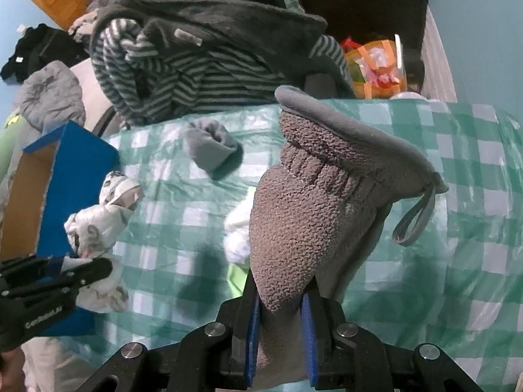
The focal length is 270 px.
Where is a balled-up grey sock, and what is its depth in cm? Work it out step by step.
Location: (208, 143)
Edges: (190, 157), (224, 127)
Size in the image = √((224 - 190)² + (157 - 127)²) = 45 px
True size ≈ 5.2 cm
Depth = focal length × true size / size in the image = 270 × 5.2 / 45 = 31.2 cm
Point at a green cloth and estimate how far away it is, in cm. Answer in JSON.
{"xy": [472, 287], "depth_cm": 20.5}
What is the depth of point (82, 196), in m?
0.324
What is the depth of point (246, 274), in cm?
27.2
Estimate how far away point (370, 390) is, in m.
0.052
